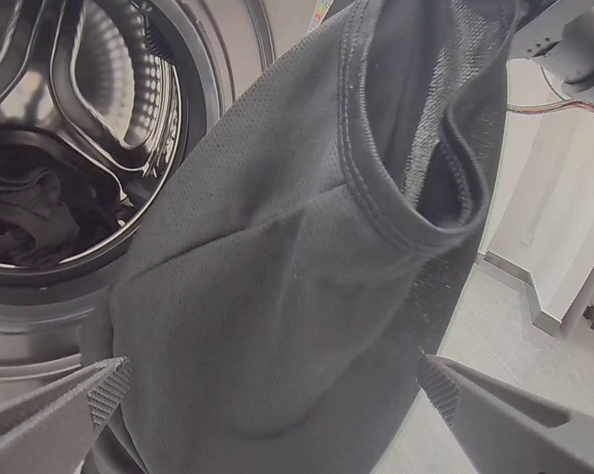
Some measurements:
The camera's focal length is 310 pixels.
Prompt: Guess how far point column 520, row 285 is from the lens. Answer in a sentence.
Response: In this image, the depth of point column 520, row 285 is roughly 195.2 cm.

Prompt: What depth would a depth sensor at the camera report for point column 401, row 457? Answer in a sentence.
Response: Along the camera's viewing axis, point column 401, row 457 is 58.7 cm out.

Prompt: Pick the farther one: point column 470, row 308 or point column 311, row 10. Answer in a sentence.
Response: Given point column 470, row 308 and point column 311, row 10, the farther one from the lens is point column 470, row 308.

